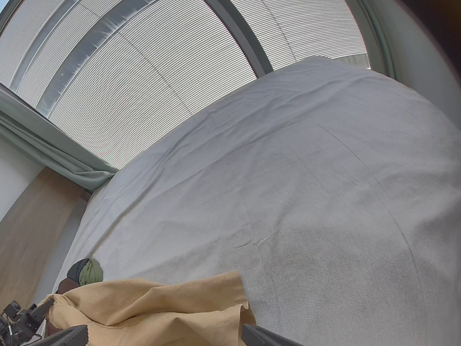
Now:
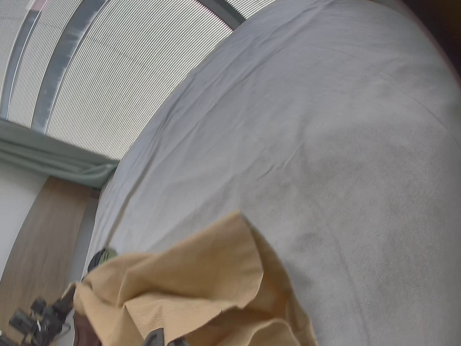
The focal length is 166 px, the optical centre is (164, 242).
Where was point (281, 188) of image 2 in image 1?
[251, 261]
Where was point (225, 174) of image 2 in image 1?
[212, 232]
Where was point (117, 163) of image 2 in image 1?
[115, 172]
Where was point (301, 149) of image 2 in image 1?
[275, 233]
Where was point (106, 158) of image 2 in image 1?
[105, 164]
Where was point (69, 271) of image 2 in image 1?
[45, 268]
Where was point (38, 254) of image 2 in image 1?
[18, 245]
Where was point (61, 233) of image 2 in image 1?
[45, 228]
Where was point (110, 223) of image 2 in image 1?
[97, 233]
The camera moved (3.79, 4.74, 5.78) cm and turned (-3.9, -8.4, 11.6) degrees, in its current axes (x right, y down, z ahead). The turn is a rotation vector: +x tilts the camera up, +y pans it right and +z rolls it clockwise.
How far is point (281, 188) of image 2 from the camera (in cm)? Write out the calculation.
In image 1: (251, 261)
Lens distortion: too large to triangulate
Estimated depth ≈ 17.2 cm
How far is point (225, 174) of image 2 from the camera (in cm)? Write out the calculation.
In image 1: (212, 232)
Lens distortion: too large to triangulate
Estimated depth ≈ 26.1 cm
